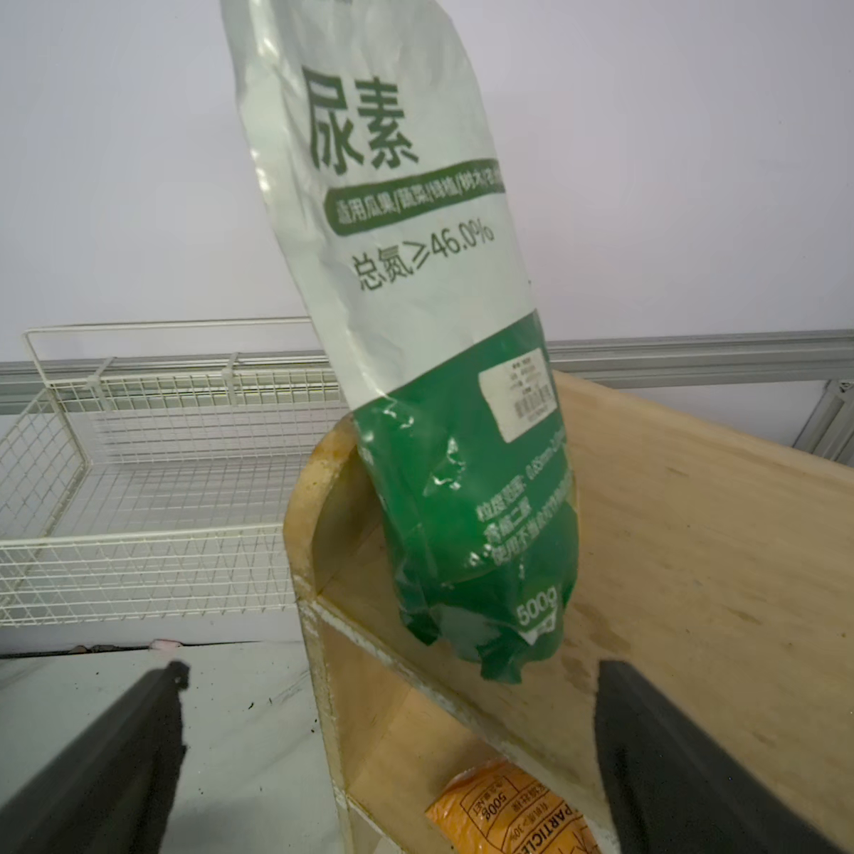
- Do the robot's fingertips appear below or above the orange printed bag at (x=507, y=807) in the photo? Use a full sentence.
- In the photo, the robot's fingertips are above the orange printed bag at (x=507, y=807).
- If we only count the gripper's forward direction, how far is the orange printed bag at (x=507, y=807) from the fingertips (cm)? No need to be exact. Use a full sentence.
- In the gripper's forward direction, the gap from the tips to the orange printed bag at (x=507, y=807) measures 9 centimetres.
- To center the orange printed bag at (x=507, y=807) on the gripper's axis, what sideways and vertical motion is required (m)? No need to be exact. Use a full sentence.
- In the tool frame, pointing the fingers straight at the orange printed bag at (x=507, y=807) calls for a shift of 0.07 metres to the right and 0.22 metres down.
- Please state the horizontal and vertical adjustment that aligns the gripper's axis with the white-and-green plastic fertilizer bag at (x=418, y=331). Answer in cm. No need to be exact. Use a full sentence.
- The alignment correction needed for the white-and-green plastic fertilizer bag at (x=418, y=331) in the tool frame is 1 centimetre to the right and 5 centimetres up.
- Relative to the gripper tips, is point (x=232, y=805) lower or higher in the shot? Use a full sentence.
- In the shot, point (x=232, y=805) appears lower than the gripper tips.
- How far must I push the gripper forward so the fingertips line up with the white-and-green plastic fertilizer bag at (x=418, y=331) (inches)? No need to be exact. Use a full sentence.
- The forward offset of the white-and-green plastic fertilizer bag at (x=418, y=331) from the gripper's fingertips along the tool axis is 2 inches.
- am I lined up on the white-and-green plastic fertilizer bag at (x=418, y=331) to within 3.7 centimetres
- no
